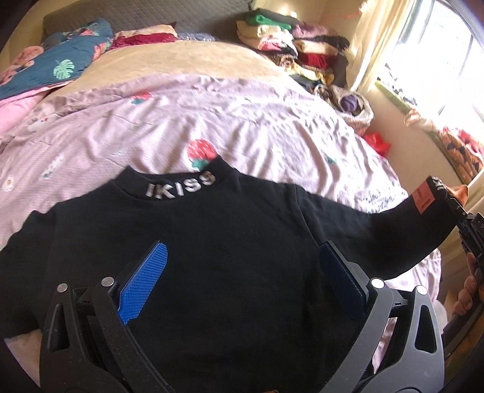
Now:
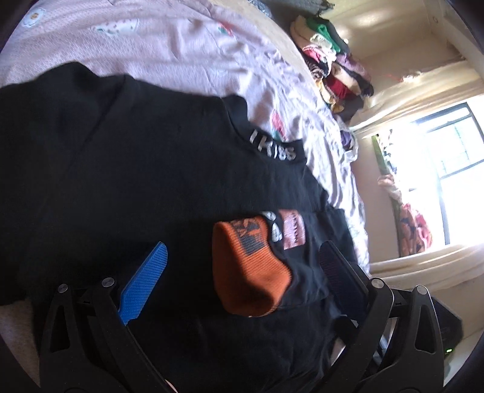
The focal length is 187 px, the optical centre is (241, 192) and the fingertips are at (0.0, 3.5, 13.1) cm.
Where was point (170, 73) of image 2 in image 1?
[88, 178]
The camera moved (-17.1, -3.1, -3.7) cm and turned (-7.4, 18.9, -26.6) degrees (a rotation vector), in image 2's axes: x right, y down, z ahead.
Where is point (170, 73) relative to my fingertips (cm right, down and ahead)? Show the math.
Same point in image 1: (88, 178)
Lens distortion: too large to triangulate
Depth by eye ≈ 15.5 cm
Right of the camera ≈ -7.4 cm
Down from the camera ≈ -12.5 cm
From the fingertips = (right, down, depth) - fingertips = (-7.4, -12.5, 15.5) - (0.0, 3.5, 13.1) = (-7.4, -16.0, 2.4) cm
Between the fingers? no
